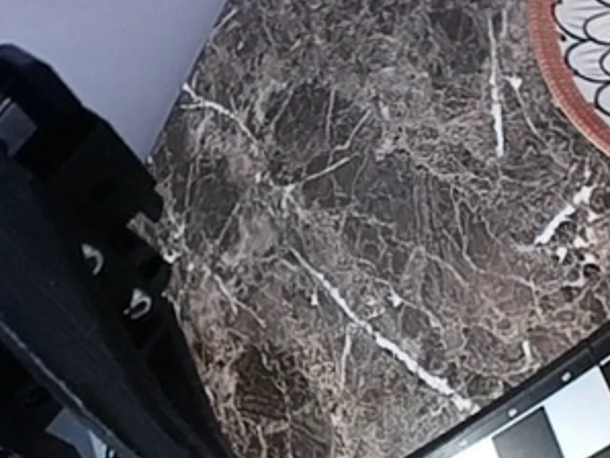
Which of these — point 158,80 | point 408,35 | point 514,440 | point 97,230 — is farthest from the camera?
point 158,80

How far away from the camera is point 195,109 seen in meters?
0.639

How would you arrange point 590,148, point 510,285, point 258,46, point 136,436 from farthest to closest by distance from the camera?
1. point 258,46
2. point 510,285
3. point 590,148
4. point 136,436

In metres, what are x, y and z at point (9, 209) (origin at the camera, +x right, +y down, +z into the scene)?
(-0.049, -0.004, 0.110)

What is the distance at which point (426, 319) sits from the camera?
38.2cm

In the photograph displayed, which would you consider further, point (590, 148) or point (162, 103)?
point (162, 103)

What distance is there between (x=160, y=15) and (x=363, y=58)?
0.935 ft

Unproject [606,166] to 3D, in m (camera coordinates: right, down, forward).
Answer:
(0.145, -0.030, 0.317)

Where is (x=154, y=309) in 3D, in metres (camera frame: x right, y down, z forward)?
(-0.034, 0.019, 0.158)

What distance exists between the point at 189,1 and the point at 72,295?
0.618 metres

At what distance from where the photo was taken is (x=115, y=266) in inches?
5.98

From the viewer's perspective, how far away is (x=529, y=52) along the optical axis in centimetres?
36.5

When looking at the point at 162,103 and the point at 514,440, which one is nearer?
the point at 514,440

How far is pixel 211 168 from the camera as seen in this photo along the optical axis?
1.953 feet

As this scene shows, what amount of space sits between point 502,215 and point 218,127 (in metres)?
0.313

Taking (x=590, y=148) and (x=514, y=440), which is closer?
(x=514, y=440)

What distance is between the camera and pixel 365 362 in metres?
0.410

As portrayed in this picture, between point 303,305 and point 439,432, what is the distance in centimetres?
14.1

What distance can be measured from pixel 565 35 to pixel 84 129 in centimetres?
25.4

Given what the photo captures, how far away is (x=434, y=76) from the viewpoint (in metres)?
0.416

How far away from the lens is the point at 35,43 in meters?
0.628

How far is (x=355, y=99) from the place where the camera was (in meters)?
0.470

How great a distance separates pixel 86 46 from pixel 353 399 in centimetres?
44.6
